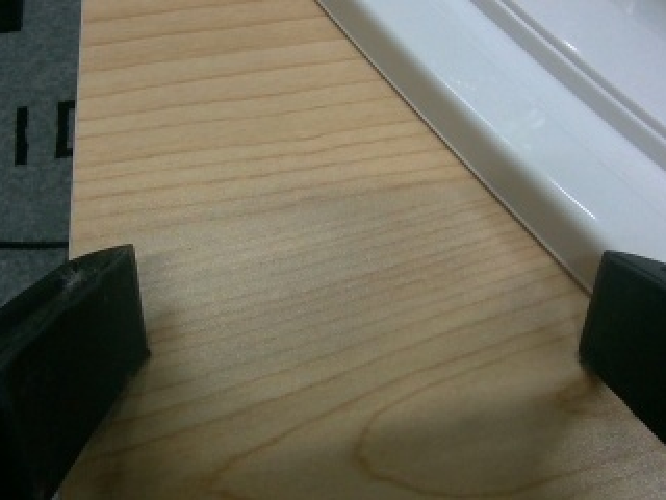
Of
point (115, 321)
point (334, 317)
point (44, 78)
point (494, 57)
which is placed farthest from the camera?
point (44, 78)

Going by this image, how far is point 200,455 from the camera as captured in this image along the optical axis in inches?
3.52

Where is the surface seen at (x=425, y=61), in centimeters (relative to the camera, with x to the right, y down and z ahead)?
(2.5, -5.0, 12.1)

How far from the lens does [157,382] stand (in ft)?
0.311

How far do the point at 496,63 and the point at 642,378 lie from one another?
0.285 feet

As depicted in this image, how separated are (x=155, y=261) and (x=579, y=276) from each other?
0.329 feet

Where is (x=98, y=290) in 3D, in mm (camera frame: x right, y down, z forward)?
(-36, 6, 69)

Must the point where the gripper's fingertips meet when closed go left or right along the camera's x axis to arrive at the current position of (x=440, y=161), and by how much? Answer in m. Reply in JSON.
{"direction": "right", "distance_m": 0.022}

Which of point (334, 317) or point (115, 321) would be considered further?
point (334, 317)

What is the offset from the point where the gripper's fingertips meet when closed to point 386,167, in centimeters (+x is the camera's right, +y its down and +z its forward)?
(0.7, -2.9, 0.5)

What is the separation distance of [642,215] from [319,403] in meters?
0.086

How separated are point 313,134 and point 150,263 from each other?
0.054 m

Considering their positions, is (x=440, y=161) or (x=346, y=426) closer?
(x=346, y=426)

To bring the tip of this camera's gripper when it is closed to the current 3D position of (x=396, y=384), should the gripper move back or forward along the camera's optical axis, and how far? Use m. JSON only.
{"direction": "back", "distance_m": 0.017}

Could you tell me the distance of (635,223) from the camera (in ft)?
0.345

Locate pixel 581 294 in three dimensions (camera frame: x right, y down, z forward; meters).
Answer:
(0.058, 0.010, 0.107)

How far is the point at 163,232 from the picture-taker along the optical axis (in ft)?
0.359

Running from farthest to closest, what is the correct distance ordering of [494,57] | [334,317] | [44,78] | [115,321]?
[44,78]
[494,57]
[334,317]
[115,321]

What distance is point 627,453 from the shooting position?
0.302 ft

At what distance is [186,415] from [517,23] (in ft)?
0.455

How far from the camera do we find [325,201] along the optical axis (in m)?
0.114

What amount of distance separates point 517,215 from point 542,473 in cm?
5.9

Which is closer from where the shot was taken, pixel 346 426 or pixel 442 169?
pixel 346 426

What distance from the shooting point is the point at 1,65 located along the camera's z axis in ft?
3.275

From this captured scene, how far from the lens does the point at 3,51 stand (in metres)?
1.018

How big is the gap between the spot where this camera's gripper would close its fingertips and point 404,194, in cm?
2.5

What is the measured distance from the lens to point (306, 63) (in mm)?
134
